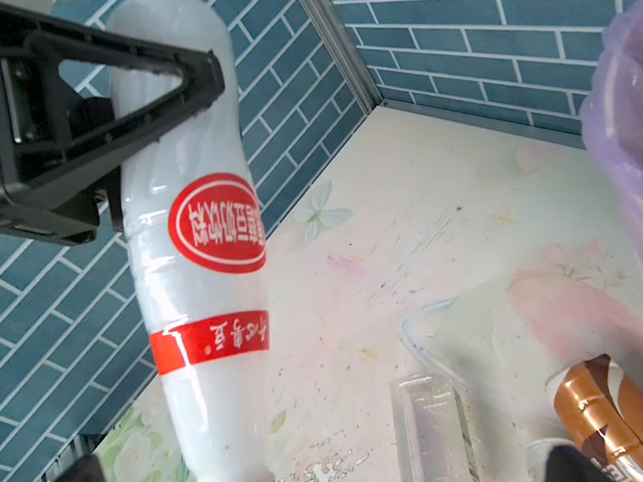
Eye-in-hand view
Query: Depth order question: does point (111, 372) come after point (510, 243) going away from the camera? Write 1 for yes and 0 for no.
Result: 1
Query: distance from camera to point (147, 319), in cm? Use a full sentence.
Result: The depth of point (147, 319) is 15.9cm.
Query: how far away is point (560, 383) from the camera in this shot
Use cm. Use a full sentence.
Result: From the viewpoint of this photo, point (560, 383) is 36.3cm away.
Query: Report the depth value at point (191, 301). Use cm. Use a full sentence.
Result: The photo places point (191, 301) at a depth of 15.2cm.
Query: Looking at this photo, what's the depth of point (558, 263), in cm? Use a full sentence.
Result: From where the picture was taken, point (558, 263) is about 46.7cm away.
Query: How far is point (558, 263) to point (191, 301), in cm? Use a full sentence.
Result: Between point (558, 263) and point (191, 301), the distance is 43.0cm.
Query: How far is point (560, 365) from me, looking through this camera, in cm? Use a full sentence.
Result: Point (560, 365) sits 41.7cm from the camera.
